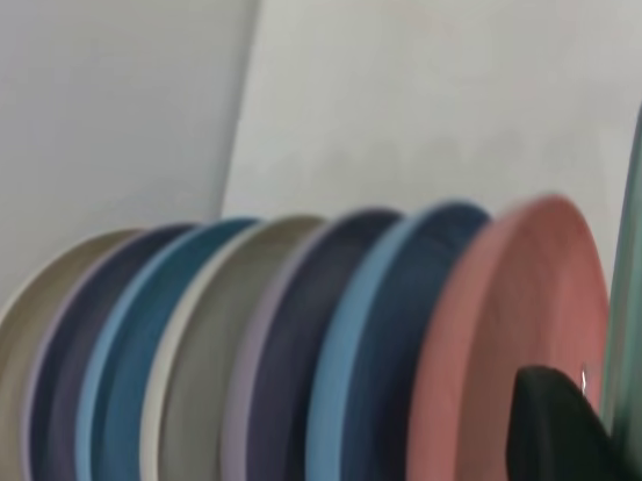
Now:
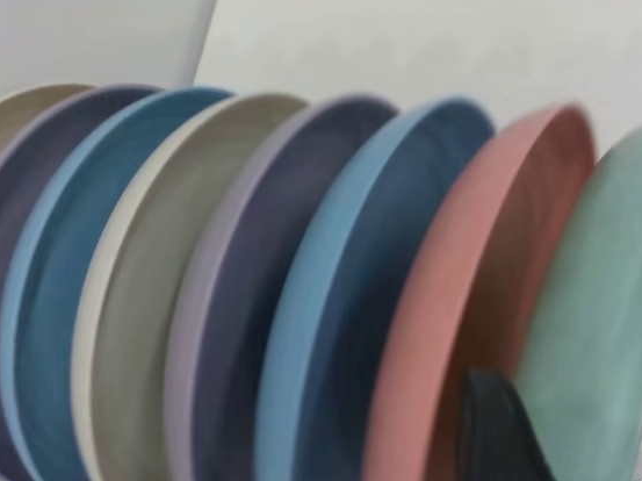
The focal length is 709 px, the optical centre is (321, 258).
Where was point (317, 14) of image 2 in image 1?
[324, 128]
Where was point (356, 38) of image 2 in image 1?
[362, 145]
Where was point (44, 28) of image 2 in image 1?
[86, 180]
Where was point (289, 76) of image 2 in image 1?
[306, 186]
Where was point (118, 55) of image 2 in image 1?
[153, 191]
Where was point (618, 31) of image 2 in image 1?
[597, 108]
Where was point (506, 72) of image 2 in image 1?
[501, 158]
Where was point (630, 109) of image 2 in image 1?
[621, 177]
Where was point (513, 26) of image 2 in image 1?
[501, 115]
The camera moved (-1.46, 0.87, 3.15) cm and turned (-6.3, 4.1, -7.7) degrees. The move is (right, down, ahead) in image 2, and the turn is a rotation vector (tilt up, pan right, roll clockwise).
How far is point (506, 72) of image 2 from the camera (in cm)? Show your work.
Same point in image 1: (501, 158)
Lens distortion: small
Corrected for the turn = (501, 158) rotated by (6.3, -4.1, 7.7) degrees = (468, 101)
Parallax in x = 468 − 506 = -38 px
Pixels from centre = 468 − 321 = 147 px
Depth = (focal length × move right − pixels from centre × move ahead) ÷ parallax = (709 × (-1.46) − 147 × 3.15) ÷ (-38) = (-1035.14 − 463.05) ÷ (-38) = -1498.19 ÷ (-38) = 39.4 cm
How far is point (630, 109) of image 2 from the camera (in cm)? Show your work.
Same point in image 1: (621, 177)
Lens distortion: small
Corrected for the turn = (621, 177) rotated by (6.3, -4.1, 7.7) degrees = (580, 138)
Parallax in x = 580 − 630 = -50 px
Pixels from centre = 580 − 321 = 259 px
Depth = (focal length × move right − pixels from centre × move ahead) ÷ parallax = (709 × (-1.46) − 259 × 3.15) ÷ (-50) = (-1035.14 − 815.85) ÷ (-50) = -1850.99 ÷ (-50) = 37.0 cm
